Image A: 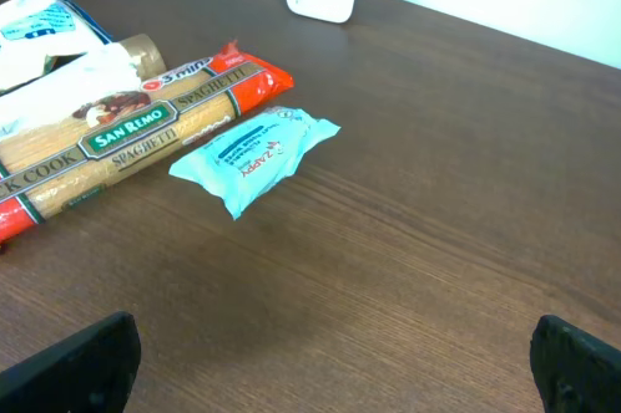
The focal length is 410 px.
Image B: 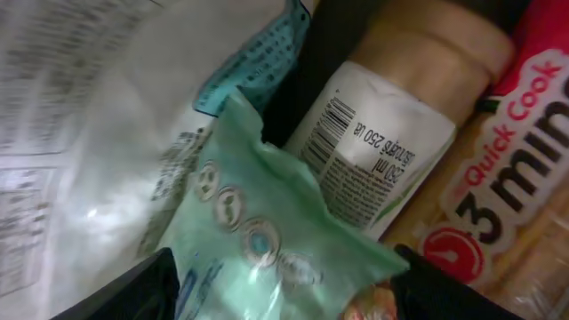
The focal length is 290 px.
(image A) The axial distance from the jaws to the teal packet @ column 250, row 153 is 0.237 m.
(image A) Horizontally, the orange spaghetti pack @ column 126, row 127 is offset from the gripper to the left.
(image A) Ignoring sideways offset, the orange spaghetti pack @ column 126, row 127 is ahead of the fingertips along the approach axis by 0.246 m.
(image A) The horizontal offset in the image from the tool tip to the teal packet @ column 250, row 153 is 0.070 m to the left.
